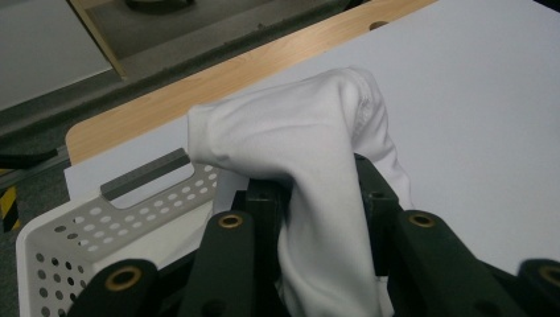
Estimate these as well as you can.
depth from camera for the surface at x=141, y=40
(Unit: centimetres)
Roughly 151.5 cm
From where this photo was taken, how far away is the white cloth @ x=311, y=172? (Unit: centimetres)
Roughly 7.8 cm
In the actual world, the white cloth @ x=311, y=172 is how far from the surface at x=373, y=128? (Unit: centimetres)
Roughly 4.6 cm
